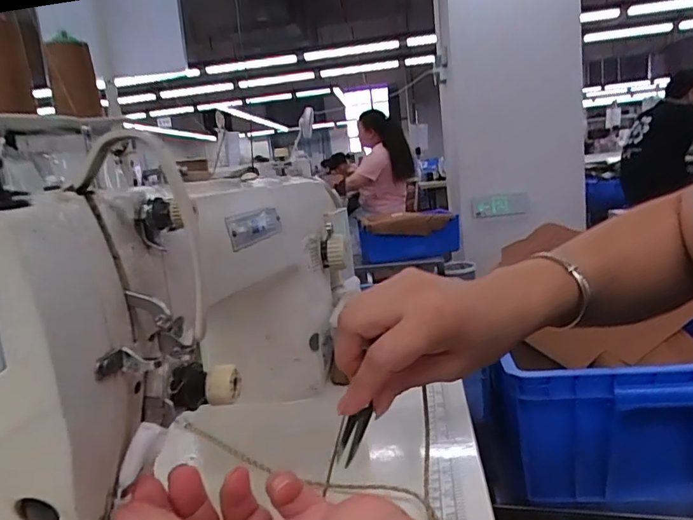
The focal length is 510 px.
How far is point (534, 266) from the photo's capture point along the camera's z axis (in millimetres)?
372

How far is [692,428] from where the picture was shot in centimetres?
63.9

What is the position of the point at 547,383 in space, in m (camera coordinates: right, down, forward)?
(0.257, 0.158, 0.648)

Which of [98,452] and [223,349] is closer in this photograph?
[98,452]

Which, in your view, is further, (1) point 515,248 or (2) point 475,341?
(1) point 515,248

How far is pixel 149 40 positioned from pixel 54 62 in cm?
21.8

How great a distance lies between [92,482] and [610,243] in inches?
14.69

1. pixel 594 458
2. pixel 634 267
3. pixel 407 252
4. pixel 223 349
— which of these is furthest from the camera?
pixel 407 252

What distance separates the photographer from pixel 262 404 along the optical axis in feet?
1.620

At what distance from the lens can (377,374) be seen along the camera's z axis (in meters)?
0.299

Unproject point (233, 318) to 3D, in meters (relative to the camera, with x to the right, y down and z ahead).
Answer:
(-0.103, 0.054, 0.464)

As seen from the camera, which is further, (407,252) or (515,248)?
(407,252)

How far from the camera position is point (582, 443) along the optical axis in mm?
670

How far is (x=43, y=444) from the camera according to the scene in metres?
0.190

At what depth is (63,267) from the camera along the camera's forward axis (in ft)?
0.630

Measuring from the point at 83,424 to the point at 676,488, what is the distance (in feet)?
2.423

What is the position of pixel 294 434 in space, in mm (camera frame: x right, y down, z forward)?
(-51, 171, 497)

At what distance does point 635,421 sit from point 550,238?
44.6cm

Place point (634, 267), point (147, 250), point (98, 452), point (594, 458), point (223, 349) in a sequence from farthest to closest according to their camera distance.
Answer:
1. point (594, 458)
2. point (223, 349)
3. point (634, 267)
4. point (147, 250)
5. point (98, 452)

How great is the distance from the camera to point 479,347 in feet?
1.055

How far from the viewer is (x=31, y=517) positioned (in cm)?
20.3

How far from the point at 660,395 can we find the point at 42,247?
69.6 centimetres

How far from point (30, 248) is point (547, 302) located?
0.986ft
